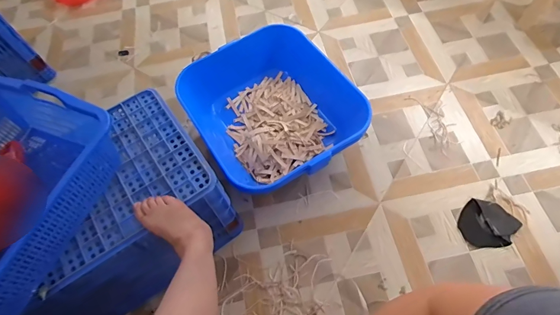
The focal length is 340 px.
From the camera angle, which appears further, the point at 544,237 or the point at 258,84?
the point at 258,84

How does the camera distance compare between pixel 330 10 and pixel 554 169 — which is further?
pixel 330 10

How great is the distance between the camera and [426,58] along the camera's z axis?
1.432 meters

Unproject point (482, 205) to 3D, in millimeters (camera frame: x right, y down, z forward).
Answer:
(651, 155, 1096)

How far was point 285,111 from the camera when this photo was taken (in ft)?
4.215

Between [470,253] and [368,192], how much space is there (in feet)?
1.154

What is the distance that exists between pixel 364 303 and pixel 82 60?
1574 mm

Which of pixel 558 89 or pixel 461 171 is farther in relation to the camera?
pixel 558 89

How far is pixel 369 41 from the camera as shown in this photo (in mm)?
1513

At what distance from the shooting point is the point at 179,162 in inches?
33.74

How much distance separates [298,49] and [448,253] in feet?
2.896

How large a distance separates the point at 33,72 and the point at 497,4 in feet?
6.851

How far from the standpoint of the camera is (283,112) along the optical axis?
1284mm

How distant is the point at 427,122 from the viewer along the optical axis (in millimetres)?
1279

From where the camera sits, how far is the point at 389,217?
3.647ft

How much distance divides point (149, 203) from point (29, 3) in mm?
1698

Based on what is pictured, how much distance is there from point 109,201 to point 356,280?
2.347 feet

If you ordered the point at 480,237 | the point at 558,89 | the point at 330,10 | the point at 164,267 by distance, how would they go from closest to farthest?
1. the point at 480,237
2. the point at 164,267
3. the point at 558,89
4. the point at 330,10

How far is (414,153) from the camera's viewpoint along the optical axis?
3.990ft

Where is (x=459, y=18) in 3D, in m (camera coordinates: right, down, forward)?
(0.811, -0.631, 1.540)

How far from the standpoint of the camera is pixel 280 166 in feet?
3.829

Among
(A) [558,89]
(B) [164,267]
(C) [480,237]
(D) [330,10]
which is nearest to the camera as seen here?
(C) [480,237]

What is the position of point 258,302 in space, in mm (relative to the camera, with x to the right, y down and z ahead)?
(-64, 430, 1011)
